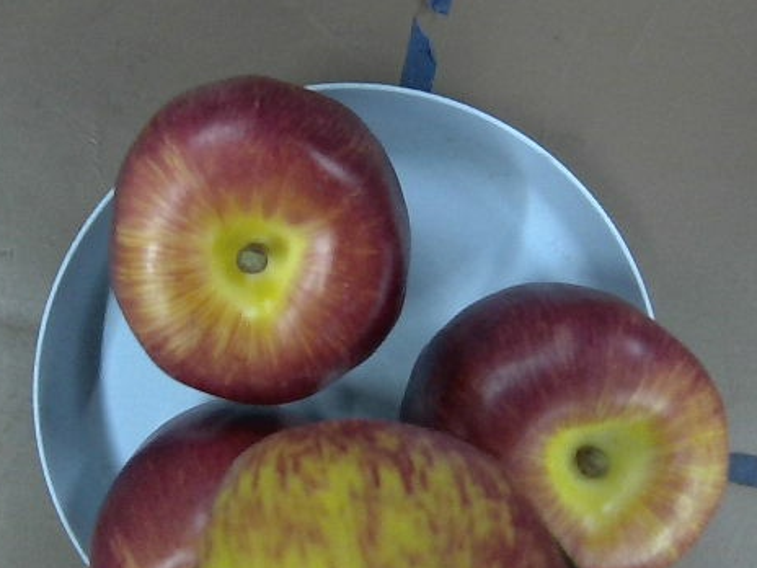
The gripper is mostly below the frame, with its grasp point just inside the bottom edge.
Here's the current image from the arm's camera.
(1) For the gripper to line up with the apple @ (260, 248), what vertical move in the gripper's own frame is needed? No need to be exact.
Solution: Up by 6cm
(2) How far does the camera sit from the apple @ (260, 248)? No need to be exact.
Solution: ~16cm
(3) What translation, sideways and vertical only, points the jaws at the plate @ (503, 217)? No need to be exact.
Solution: Right by 4cm; up by 7cm
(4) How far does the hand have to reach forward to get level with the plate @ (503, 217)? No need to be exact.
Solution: ~7cm
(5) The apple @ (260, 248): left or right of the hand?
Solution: Left
